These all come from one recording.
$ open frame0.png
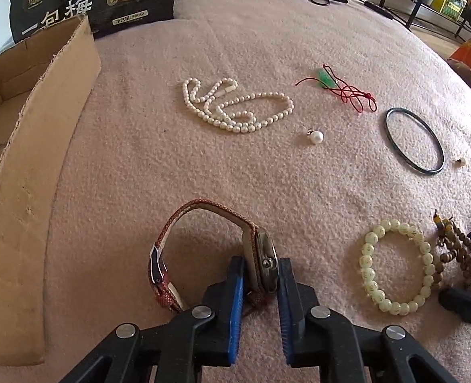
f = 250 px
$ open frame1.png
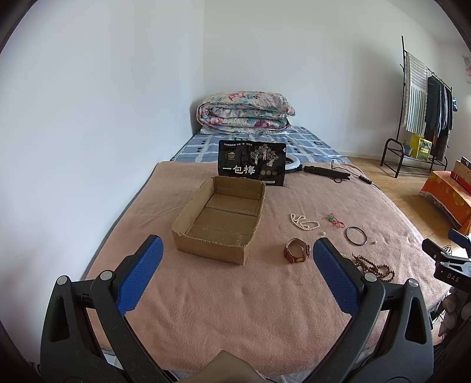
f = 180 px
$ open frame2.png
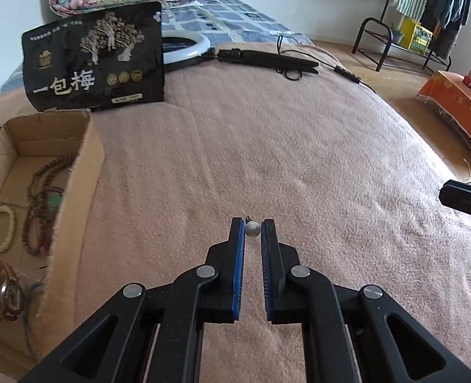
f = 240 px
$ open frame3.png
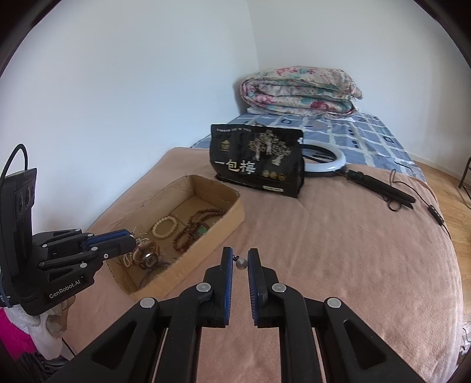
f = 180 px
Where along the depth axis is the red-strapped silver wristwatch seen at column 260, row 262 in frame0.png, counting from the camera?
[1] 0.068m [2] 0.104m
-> 2
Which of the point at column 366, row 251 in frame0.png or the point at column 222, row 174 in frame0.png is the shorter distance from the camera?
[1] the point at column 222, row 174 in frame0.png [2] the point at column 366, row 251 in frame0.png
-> 2
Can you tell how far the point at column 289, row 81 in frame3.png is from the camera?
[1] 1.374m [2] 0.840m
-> 2
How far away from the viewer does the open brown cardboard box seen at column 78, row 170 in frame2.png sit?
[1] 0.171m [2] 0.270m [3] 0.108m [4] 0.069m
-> 1
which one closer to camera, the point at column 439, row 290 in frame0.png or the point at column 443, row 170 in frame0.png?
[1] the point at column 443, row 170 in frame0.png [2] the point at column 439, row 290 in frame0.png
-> 2
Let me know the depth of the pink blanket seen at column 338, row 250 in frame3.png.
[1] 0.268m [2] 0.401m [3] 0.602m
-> 1
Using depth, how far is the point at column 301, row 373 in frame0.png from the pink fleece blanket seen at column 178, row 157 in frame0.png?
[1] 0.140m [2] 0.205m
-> 1
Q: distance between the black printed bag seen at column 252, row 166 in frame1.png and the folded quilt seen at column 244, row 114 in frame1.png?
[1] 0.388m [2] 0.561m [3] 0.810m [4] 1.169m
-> 3
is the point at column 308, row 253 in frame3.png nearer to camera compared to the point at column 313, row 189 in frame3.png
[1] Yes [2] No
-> 1
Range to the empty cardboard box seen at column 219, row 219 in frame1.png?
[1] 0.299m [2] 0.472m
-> 2
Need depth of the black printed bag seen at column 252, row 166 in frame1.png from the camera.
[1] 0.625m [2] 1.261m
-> 1
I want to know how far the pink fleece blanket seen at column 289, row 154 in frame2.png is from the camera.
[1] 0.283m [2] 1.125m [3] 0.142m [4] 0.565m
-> 1
